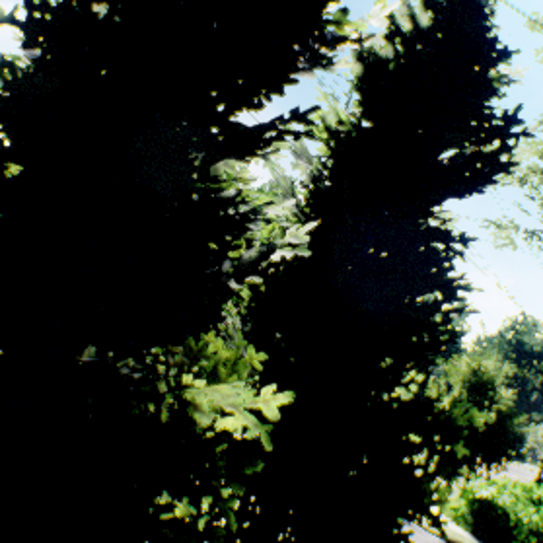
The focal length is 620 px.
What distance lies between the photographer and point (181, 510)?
262 inches

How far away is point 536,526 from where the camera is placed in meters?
23.8

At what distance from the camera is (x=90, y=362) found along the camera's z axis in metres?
7.04

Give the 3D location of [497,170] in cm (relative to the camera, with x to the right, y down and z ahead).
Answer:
(387, -180, 1057)

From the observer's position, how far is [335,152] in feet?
34.6

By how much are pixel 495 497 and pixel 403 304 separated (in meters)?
18.2

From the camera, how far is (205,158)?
209 inches

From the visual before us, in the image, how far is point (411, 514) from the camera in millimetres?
10389

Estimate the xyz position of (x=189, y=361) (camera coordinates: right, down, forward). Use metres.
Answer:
(-0.93, 0.96, 7.19)

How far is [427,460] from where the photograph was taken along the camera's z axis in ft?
37.5

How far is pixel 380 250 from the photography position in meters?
11.2

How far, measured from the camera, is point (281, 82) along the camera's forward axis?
20.3ft

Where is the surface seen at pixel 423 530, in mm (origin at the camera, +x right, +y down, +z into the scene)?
(5160, 8601, 22390)
